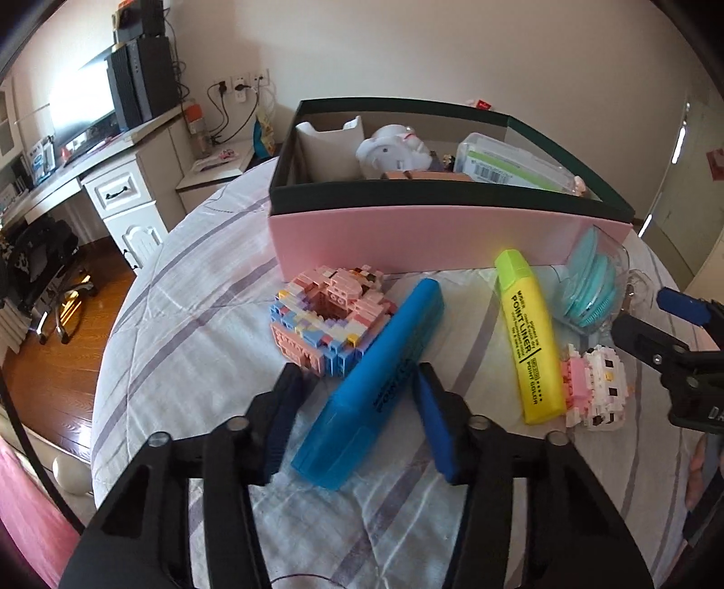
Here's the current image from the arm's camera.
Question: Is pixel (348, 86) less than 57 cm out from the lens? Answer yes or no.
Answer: No

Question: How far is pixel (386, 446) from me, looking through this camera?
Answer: 10.0 cm

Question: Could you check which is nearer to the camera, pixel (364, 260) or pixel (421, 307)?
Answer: Pixel (421, 307)

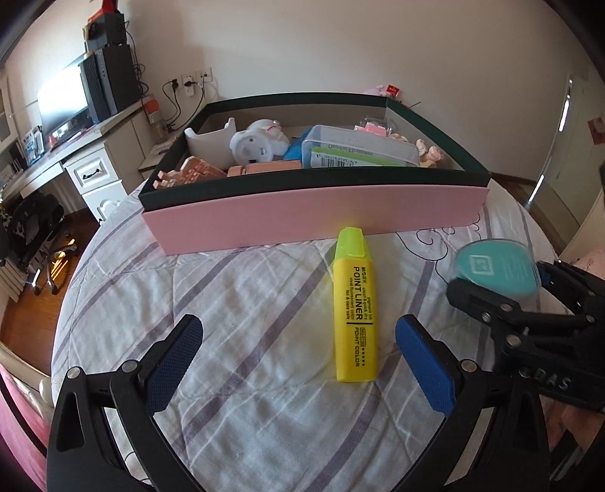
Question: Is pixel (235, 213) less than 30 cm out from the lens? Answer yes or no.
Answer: Yes

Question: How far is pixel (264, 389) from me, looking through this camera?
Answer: 10.4 cm

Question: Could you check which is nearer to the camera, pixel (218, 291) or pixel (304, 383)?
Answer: Pixel (304, 383)

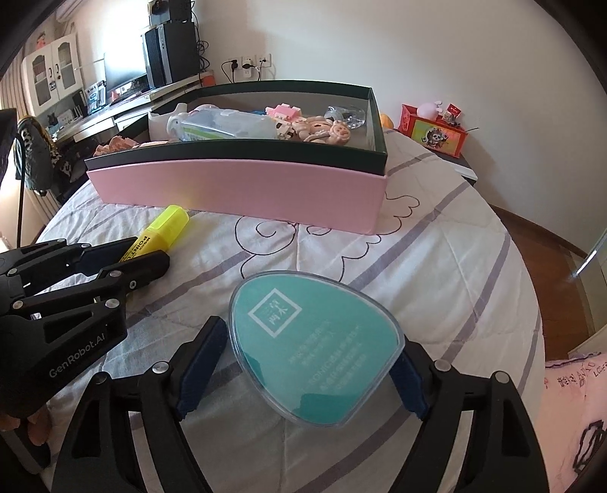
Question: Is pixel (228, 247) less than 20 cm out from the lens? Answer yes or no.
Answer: Yes

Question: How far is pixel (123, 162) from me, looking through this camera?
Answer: 14.3 cm

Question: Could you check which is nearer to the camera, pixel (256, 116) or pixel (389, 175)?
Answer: Pixel (256, 116)

